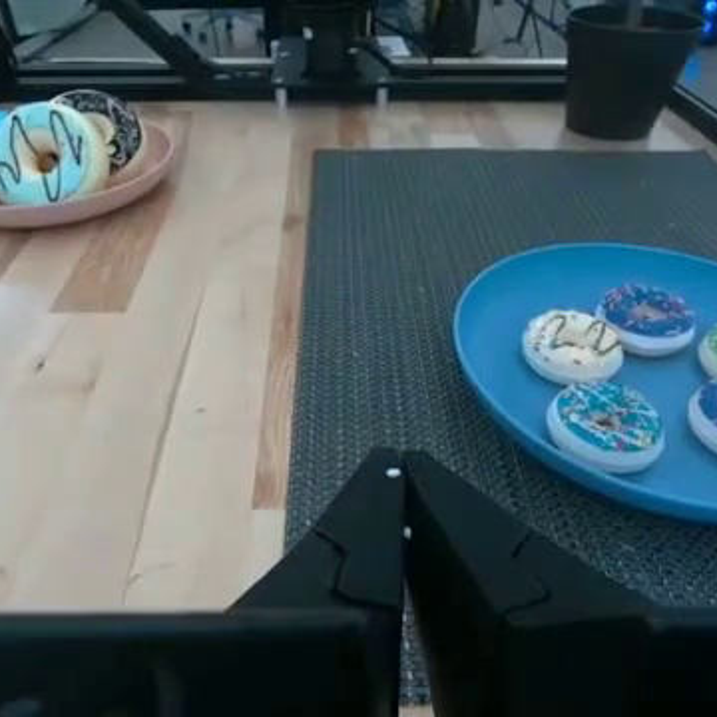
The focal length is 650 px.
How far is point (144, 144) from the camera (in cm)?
50.8
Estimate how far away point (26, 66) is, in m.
0.707
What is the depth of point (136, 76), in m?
0.698
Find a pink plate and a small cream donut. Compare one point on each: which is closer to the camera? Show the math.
Pink plate: at (128, 186), depth ≈ 46.4 cm
Small cream donut: at (570, 345), depth ≈ 31.8 cm
Compare the depths: 31.8 < 46.4
Closer: small cream donut
